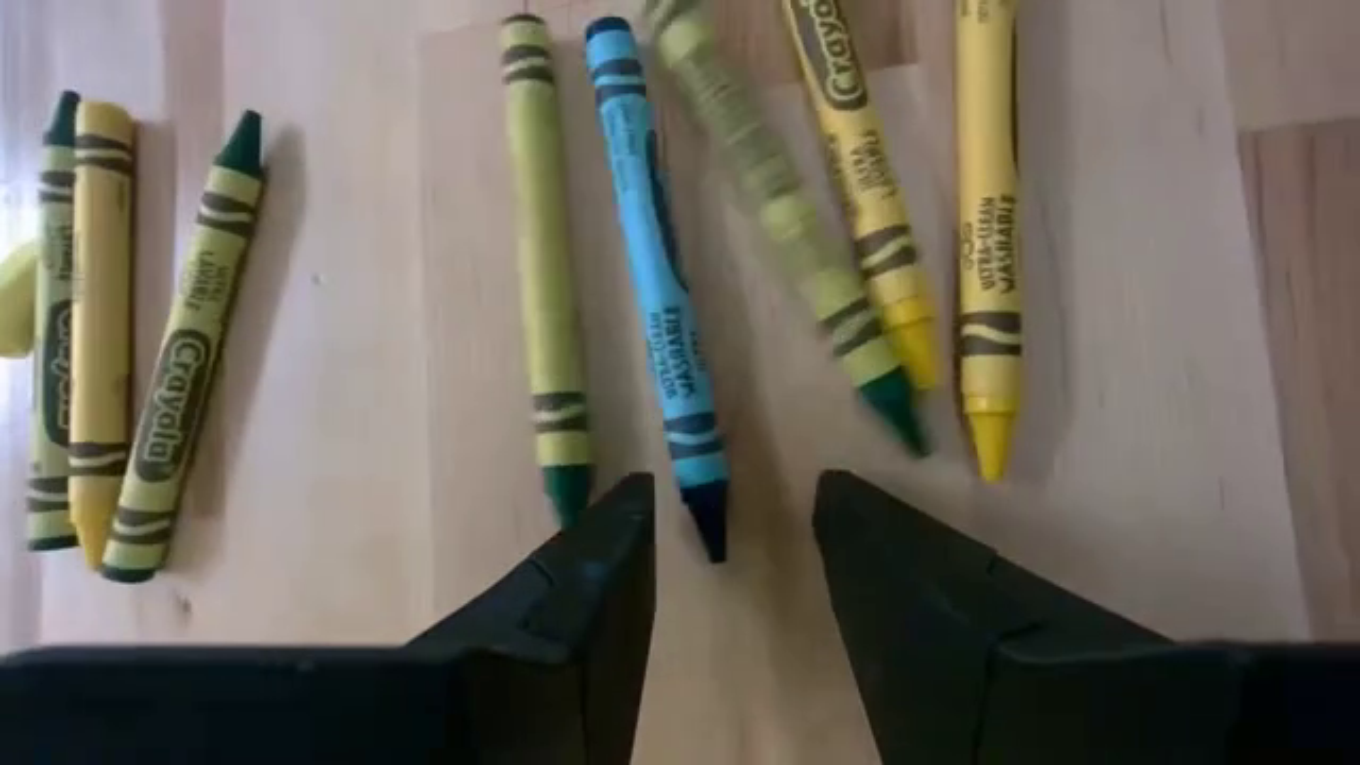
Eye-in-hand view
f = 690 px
### A curtain drawn across the picture starting from the left side would cover which first, the olive-yellow crayon seen at column 228, row 205 or the blue crayon seen at column 610, row 45?
the olive-yellow crayon

### To push the olive-yellow crayon seen at column 228, row 205 off the nearer of the photo's left and right edges, which side of it do I poke, right or left?
right

### If you slide a sheet of paper down over the printed photo from its top edge, which of the olive-yellow crayon seen at column 228, row 205 or the blue crayon seen at column 610, row 45 gets hidden first?
the blue crayon

